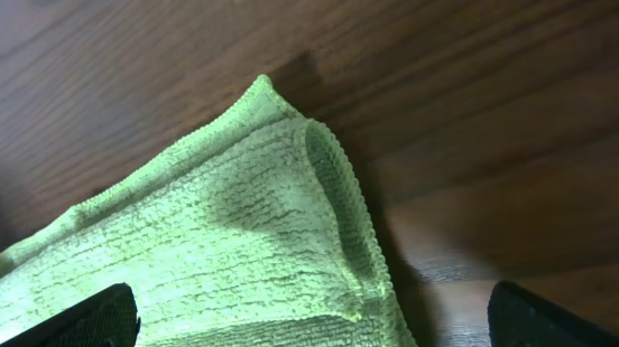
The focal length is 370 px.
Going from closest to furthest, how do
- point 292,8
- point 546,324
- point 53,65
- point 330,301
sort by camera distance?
point 546,324
point 330,301
point 292,8
point 53,65

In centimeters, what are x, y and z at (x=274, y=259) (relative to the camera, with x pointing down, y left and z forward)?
(2.9, 1.2, 12.2)

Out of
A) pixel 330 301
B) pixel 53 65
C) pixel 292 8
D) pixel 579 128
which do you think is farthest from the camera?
pixel 53 65

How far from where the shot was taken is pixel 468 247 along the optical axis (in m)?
0.107

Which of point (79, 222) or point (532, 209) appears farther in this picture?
point (79, 222)

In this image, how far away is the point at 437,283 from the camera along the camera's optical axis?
4.38 inches

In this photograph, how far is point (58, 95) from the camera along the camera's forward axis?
0.218 m

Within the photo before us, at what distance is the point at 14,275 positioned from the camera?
199mm

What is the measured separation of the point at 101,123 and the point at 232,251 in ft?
0.402

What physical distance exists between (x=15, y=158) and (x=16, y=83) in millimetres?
51

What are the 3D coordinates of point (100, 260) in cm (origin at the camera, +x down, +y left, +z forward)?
(3.9, 9.4, 16.1)

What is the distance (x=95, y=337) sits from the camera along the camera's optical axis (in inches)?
3.03

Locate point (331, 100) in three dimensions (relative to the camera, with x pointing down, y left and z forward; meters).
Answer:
(-0.026, -0.008, 0.128)

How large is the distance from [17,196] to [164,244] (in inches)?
7.00

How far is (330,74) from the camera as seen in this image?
12.8cm

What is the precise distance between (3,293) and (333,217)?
211mm

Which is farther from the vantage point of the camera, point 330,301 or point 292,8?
point 292,8

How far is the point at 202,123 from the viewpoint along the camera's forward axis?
0.521 feet

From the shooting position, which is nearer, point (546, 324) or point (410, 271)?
point (546, 324)

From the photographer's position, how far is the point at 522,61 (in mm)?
99

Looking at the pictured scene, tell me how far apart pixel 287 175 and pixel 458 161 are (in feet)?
0.169

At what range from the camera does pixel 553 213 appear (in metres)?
0.096

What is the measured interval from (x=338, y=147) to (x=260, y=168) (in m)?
0.026
